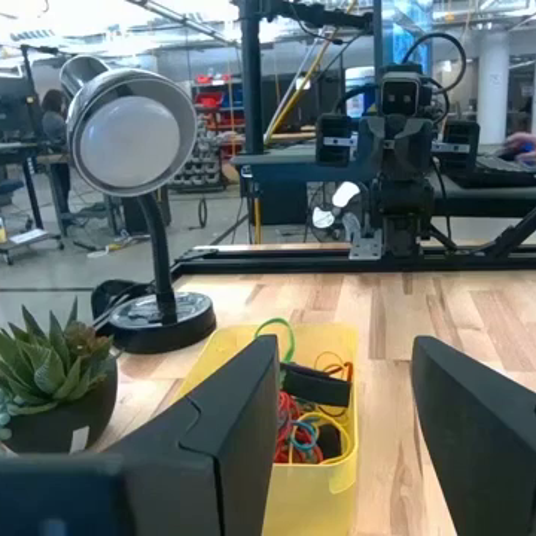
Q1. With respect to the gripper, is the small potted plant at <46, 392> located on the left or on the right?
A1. I'm going with left.

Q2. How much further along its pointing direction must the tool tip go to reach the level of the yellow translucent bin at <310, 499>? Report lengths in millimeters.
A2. About 111 mm, forward only.

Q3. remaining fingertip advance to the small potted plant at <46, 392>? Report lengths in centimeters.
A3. It's 19.9 cm.

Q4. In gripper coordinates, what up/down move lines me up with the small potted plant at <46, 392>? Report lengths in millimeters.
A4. Move 144 mm down.

